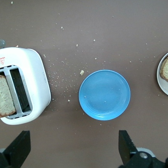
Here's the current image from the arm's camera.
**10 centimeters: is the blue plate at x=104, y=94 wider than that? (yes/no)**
yes

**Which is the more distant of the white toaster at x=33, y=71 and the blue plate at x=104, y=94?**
The blue plate is deeper.

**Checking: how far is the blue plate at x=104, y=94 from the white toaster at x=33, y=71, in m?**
About 0.290 meters apart.

